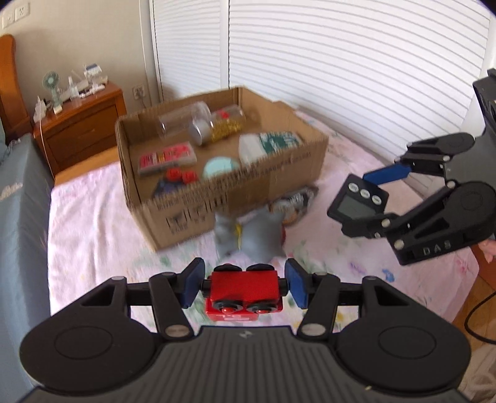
Please compare the timer and the red toy train and say which is nearer to the camera.

It looks like the red toy train is nearer.

If you stretched a string from the red toy train @ (x=244, y=294) straight to the timer @ (x=356, y=201), how long would it be? Roughly is fine.

Approximately 6 inches.

